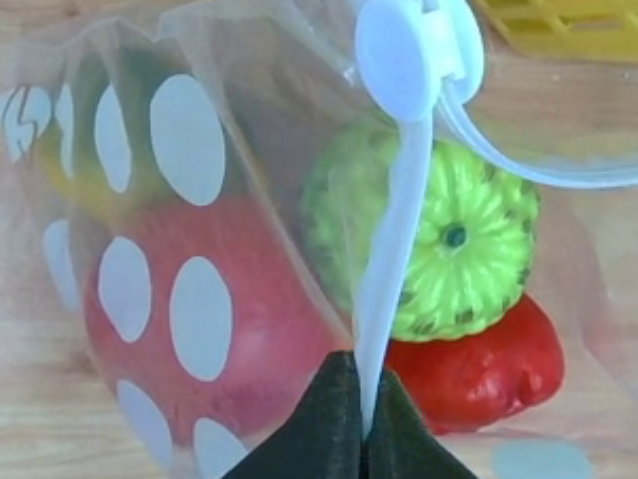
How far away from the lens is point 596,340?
415mm

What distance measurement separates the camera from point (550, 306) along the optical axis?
0.407 metres

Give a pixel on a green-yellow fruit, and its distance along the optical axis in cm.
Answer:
(444, 227), 24.5 cm

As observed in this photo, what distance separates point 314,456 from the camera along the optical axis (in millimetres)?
97

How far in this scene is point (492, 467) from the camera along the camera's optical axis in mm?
407

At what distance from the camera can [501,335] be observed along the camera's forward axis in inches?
11.60

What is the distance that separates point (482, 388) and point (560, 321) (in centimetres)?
13.2

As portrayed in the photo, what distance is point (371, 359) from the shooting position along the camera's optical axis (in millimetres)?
130

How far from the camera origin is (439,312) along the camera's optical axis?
25.4 centimetres

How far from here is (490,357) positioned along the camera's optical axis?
0.962 feet

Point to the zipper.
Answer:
(393,221)

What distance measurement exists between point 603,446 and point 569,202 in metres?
0.131

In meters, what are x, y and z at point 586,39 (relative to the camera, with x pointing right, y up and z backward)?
(0.101, 0.076, -0.312)

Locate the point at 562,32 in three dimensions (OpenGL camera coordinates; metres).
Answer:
(0.095, 0.080, -0.321)
